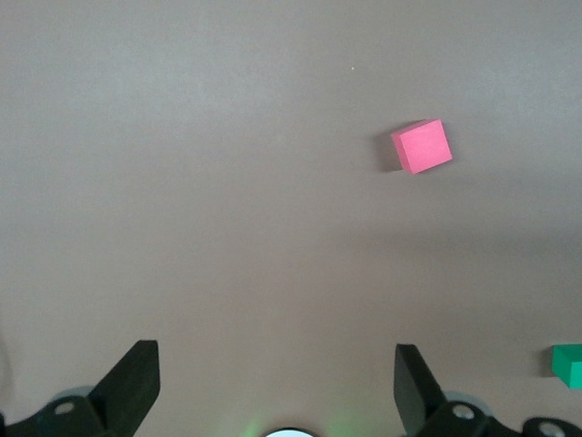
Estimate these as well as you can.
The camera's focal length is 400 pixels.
[INFO] pixel [412, 35] depth: 57.4 centimeters
[INFO] depth order pixel [65, 2] vs pixel [417, 397] - farther: pixel [65, 2]
[INFO] pixel [437, 224] camera distance: 63.7 centimeters
[INFO] estimated depth of pixel [438, 359]: 69.3 centimeters
[INFO] pixel [255, 309] depth from viewpoint: 69.0 centimeters
[INFO] camera-to-pixel [226, 371] distance: 72.2 centimeters
[INFO] dist pixel [412, 35] to pixel [437, 224]: 28.8 centimeters
